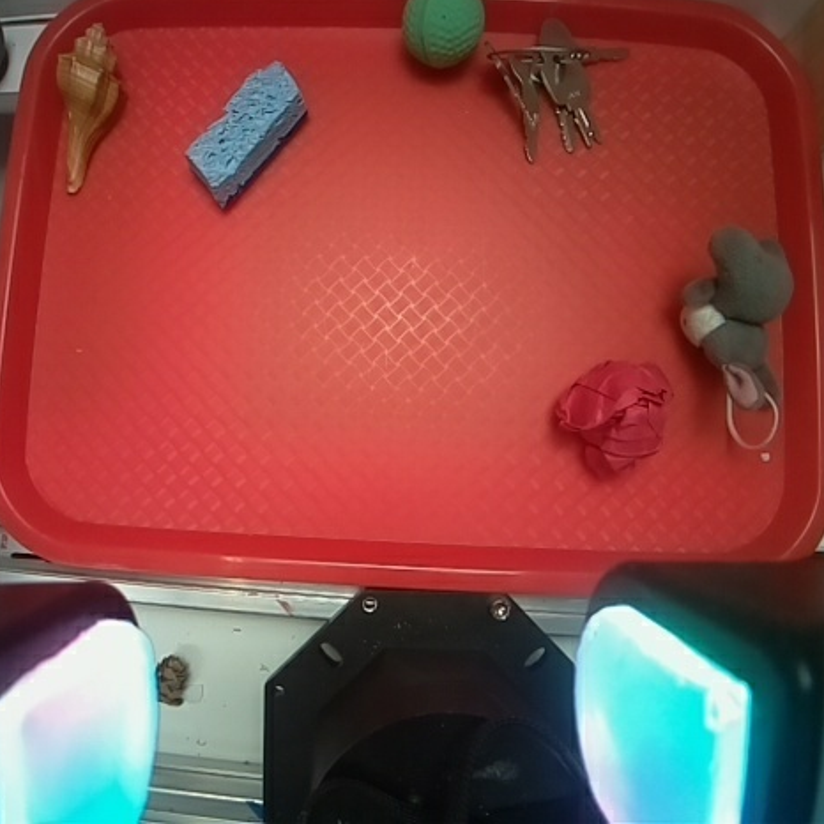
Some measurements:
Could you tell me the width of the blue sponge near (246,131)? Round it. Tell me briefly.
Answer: I'd estimate 3 cm.
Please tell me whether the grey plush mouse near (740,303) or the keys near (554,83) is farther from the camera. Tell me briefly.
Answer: Probably the keys.
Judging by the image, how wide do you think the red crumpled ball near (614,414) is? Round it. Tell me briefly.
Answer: Around 5 cm, I'd say.
